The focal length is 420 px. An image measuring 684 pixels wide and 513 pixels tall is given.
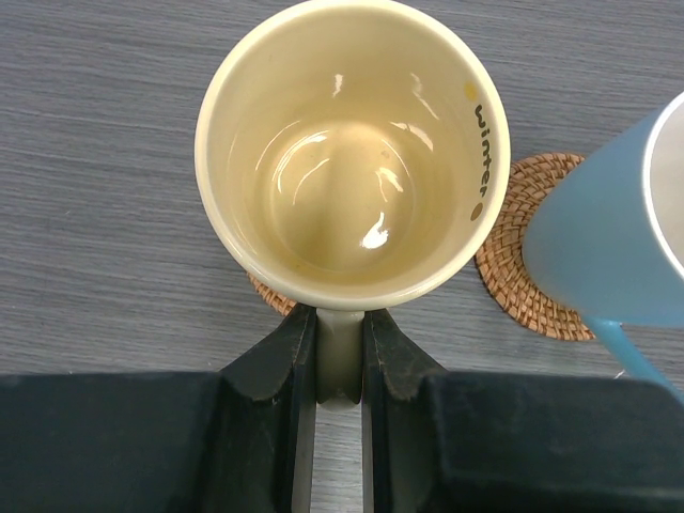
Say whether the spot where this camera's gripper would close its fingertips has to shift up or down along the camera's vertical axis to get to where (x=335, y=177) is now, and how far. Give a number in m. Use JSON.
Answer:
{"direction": "up", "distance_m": 0.044}

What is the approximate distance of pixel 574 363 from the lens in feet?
0.738

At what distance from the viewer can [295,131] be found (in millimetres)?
135

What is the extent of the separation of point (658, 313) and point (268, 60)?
0.499 ft

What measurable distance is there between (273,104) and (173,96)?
15.1cm

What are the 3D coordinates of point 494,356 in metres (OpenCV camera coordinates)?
(0.082, 0.053, 0.224)

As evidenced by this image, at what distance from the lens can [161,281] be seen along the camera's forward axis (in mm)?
222

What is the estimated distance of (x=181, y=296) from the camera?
22.1cm

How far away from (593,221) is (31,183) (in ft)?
0.907

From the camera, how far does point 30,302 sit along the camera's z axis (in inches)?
8.52

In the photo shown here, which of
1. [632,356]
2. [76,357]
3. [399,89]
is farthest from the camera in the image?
[76,357]

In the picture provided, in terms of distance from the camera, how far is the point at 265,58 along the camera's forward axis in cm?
10.9

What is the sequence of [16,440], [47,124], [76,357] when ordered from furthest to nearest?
[47,124] → [76,357] → [16,440]

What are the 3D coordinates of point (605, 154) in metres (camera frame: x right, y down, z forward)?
(0.098, -0.039, 0.154)

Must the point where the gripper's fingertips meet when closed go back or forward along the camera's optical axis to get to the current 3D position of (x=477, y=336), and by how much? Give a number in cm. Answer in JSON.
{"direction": "forward", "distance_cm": 7.6}

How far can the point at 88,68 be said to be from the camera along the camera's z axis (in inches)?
9.56

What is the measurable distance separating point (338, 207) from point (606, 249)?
9.7cm

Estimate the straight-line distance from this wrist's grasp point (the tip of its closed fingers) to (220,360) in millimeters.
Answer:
97

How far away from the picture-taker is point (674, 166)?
17.3 cm

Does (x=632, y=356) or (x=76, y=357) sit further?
(x=76, y=357)

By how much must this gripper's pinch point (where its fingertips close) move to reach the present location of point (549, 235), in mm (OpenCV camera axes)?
(96, -27, 38)

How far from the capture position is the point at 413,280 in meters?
0.100

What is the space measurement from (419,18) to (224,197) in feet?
0.212

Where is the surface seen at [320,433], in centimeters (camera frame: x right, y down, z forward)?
(-1.1, 8.9, 21.2)

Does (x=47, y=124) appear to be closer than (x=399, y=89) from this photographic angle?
No

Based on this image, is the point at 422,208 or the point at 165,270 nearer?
the point at 422,208

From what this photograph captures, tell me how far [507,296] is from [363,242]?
11.9 cm
